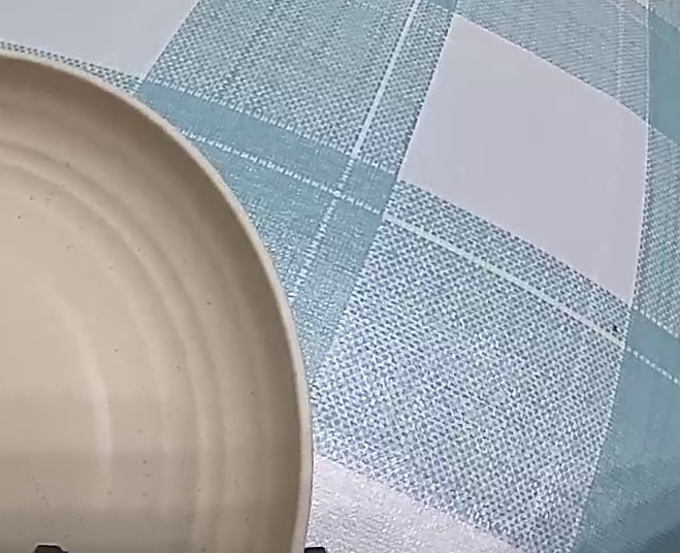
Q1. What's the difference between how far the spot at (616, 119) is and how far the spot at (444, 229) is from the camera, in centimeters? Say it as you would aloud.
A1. three centimetres

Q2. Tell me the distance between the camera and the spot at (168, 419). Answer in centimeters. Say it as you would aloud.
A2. thirteen centimetres

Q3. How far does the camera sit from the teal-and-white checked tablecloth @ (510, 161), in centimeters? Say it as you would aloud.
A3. eighteen centimetres

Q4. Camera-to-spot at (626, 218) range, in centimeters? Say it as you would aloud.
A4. eighteen centimetres

